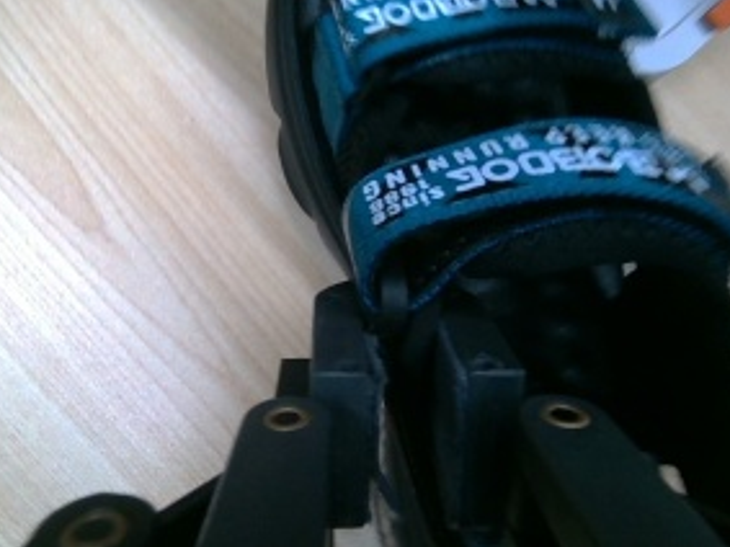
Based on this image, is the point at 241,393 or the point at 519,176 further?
the point at 241,393

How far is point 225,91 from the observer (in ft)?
0.521

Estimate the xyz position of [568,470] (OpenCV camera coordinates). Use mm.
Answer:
(21, 21, 59)

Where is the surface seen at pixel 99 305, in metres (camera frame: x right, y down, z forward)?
(-0.072, 0.009, 0.149)

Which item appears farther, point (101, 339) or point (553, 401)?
point (101, 339)

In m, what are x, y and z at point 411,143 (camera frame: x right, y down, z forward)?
(0.008, -0.022, 0.096)

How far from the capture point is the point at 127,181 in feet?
0.501

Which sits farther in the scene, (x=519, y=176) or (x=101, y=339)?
(x=101, y=339)

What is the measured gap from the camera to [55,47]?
15.3cm

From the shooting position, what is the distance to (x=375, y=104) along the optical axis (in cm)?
9.4

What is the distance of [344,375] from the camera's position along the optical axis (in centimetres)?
7.4

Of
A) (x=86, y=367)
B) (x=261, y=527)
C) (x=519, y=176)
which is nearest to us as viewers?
(x=261, y=527)

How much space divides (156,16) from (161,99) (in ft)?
0.080

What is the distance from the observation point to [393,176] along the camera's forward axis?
8.4 cm

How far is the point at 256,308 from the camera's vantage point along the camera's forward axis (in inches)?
6.11

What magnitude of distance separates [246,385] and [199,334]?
19 millimetres

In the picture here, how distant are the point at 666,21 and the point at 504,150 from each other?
0.128 meters

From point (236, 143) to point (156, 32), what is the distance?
39 millimetres

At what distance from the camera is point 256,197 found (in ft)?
0.517

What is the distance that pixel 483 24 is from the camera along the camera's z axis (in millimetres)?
90

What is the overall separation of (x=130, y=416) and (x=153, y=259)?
4.3 centimetres

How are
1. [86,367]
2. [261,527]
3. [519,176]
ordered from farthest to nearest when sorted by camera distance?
[86,367], [519,176], [261,527]
